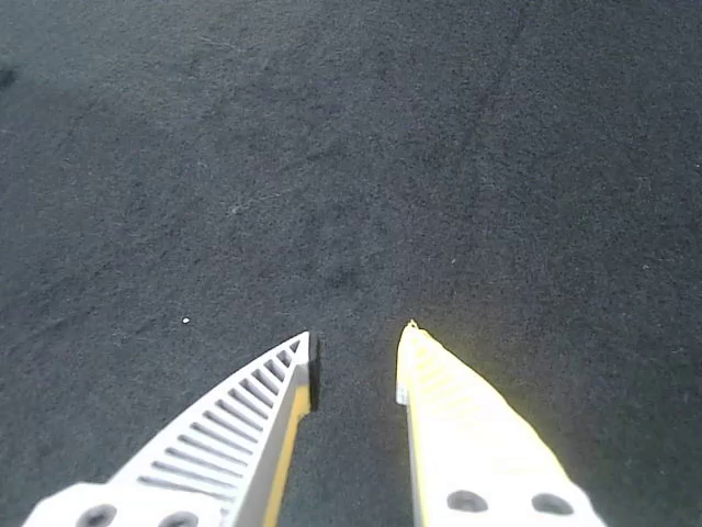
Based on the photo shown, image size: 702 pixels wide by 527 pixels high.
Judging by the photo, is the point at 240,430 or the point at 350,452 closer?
the point at 240,430

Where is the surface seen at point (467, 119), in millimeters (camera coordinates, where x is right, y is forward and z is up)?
(57, 222, 61)

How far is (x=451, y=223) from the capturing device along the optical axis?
19.9cm

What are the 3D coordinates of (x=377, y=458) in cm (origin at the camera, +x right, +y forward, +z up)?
(1.3, 16.2, -6.5)

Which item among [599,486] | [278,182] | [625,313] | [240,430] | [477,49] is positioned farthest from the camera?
[477,49]

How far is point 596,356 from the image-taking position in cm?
17.4

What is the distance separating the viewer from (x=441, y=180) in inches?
8.20

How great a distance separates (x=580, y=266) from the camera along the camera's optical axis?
7.42 inches

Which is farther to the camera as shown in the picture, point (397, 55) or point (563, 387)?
point (397, 55)

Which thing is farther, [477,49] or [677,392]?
[477,49]

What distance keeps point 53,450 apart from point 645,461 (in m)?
0.194

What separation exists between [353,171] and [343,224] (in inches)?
1.03

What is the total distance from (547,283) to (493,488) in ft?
0.415

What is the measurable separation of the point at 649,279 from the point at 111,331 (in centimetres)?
20.1

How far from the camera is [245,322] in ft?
0.609

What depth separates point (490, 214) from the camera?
7.88 inches

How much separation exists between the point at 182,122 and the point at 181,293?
8.5cm

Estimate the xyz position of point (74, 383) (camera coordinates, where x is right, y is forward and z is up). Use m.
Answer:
(-0.095, 0.179, -0.045)

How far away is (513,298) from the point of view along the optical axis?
184mm

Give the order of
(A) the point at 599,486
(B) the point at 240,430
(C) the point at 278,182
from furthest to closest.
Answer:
(C) the point at 278,182 > (A) the point at 599,486 > (B) the point at 240,430

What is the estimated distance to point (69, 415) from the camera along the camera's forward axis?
174 millimetres

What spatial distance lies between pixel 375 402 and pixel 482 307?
52 mm

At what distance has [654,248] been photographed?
190mm
